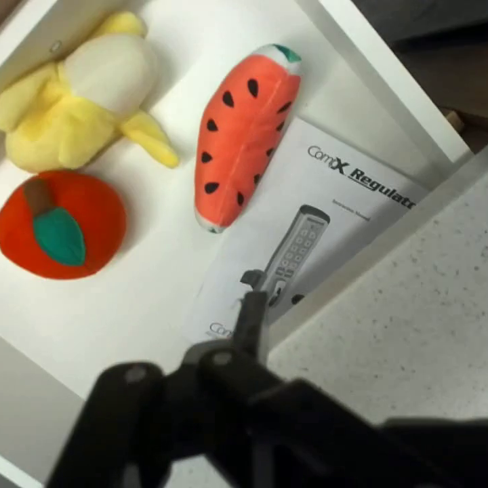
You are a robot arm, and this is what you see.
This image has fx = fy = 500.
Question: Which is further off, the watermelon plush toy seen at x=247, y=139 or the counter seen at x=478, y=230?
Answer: Farther: the watermelon plush toy

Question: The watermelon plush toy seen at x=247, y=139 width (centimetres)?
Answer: Best guess: 5.4 centimetres.

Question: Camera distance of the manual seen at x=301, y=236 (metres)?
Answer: That's 0.398 metres.

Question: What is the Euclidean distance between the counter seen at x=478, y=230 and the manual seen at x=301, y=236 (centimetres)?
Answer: 18.2 centimetres

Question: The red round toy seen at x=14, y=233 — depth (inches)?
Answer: The depth is 12.8 inches.

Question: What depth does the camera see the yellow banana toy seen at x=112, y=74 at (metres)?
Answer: The camera is 0.311 metres from the yellow banana toy seen at x=112, y=74.

